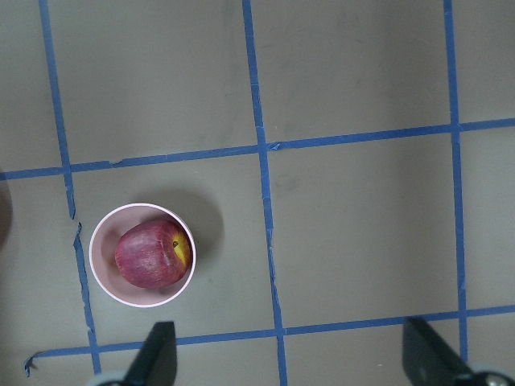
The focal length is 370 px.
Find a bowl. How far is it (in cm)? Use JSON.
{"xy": [131, 215], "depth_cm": 45.1}
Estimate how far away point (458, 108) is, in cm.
45.2
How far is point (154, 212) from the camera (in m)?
0.457
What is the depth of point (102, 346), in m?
0.491
